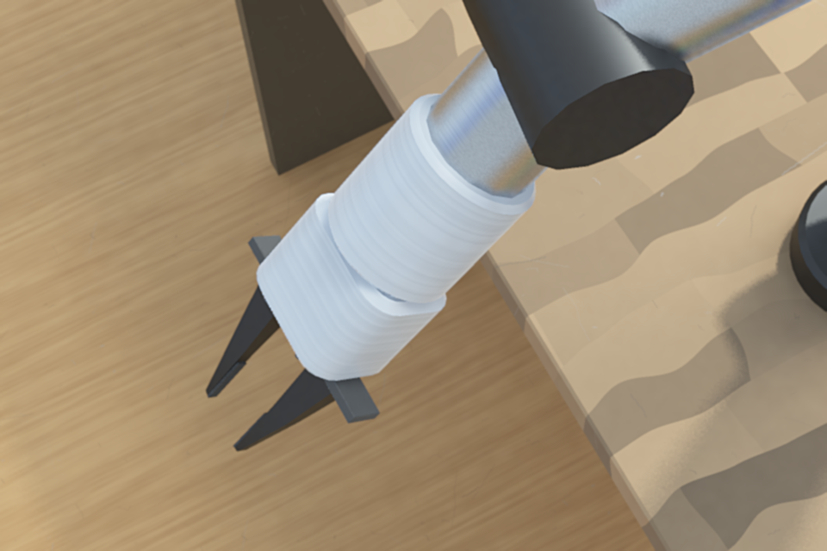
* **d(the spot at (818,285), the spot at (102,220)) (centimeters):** 92.8
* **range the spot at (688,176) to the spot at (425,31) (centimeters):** 20.3
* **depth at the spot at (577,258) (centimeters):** 102.7
